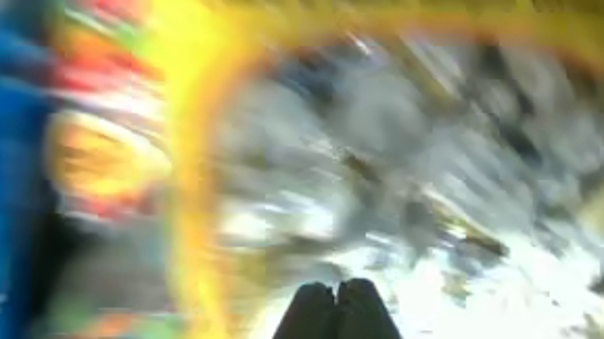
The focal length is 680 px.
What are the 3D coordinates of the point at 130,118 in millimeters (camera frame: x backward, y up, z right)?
(-150, 12, -38)

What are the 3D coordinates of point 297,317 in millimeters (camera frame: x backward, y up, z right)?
(-85, -17, 0)

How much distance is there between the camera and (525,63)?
0.123m

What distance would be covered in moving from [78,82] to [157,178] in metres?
0.027

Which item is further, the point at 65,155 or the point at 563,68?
the point at 65,155

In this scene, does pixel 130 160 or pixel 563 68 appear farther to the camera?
pixel 130 160

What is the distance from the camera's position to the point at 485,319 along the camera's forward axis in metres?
0.130

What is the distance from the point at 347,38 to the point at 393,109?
0.61 inches

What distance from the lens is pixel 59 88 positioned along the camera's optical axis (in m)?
0.149

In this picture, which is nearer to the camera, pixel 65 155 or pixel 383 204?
pixel 383 204

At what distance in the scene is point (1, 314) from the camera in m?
0.148

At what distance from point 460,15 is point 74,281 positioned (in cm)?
10.3

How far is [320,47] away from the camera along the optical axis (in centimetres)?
12.3

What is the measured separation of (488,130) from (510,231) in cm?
1.9

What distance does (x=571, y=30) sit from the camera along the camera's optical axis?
123 mm

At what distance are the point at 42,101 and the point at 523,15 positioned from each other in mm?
101

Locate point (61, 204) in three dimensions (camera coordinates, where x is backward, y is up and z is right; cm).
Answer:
(-15.4, -0.7, -5.3)

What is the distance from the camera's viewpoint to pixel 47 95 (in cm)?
14.7

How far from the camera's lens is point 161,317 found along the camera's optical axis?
15.8cm

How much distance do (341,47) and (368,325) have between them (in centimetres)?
5.7

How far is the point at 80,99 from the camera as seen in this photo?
150 mm
